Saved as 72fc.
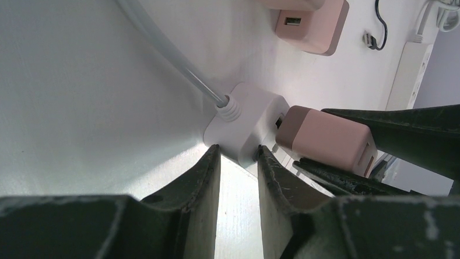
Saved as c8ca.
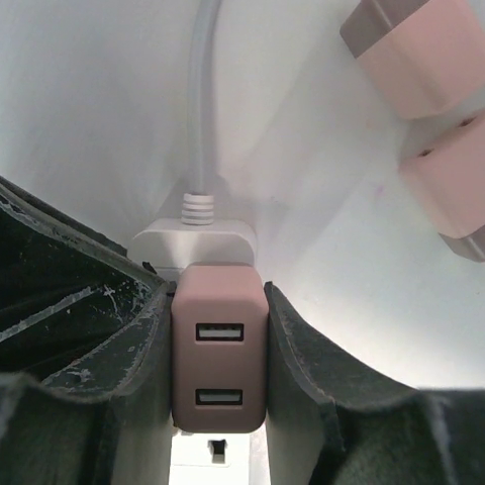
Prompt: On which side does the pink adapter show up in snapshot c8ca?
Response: right

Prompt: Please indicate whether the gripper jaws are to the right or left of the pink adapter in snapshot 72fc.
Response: left

